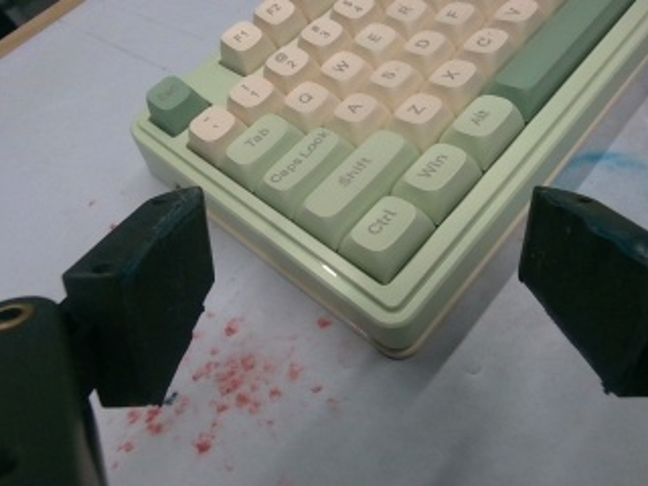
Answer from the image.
1. Could you figure out which of the spot at pixel (x=547, y=333) and the spot at pixel (x=227, y=258) is farther away?
the spot at pixel (x=227, y=258)
2. What's the range from the camera to the spot at pixel (x=460, y=331) in metres?
0.126 meters
3. What's the camera depth reading for the spot at pixel (x=357, y=351) in metres?
0.131 meters
4. how much further is the spot at pixel (x=165, y=108) than the spot at pixel (x=480, y=383) from the cam
(in metres)
0.047 meters
